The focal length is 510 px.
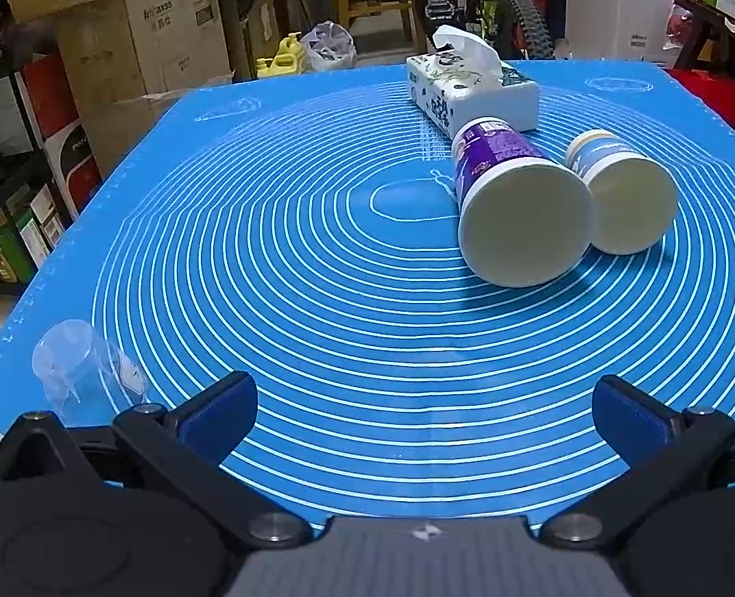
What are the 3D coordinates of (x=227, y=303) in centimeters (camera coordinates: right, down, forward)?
(-9.0, 0.4, 32.2)

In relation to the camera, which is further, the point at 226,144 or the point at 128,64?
the point at 128,64

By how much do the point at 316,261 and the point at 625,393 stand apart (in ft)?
0.83

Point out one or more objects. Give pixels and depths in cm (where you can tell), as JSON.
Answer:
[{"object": "clear plastic cup", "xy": [85, 367]}, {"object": "blue-and-white cup", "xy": [623, 192], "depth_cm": 28.0}, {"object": "blue mat", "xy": [291, 247], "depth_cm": 35.9}, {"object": "tissue box", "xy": [472, 92], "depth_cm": 41.0}, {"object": "purple cup", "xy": [513, 199], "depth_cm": 26.2}]

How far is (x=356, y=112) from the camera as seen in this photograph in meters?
0.52

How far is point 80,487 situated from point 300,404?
196mm

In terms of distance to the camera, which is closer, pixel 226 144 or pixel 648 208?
pixel 648 208

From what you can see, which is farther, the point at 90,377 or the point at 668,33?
the point at 668,33

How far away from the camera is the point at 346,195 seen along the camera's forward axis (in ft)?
1.30

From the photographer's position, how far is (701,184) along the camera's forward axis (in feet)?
1.16

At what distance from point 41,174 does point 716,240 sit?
1296mm

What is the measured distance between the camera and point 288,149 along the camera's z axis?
474mm

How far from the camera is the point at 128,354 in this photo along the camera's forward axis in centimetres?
29.9

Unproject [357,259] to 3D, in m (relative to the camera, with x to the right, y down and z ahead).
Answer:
(-0.007, -0.026, 0.339)

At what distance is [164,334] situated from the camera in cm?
30.9

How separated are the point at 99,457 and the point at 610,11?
5.586 feet

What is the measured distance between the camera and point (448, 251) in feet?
1.09

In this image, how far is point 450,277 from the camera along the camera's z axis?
313 mm
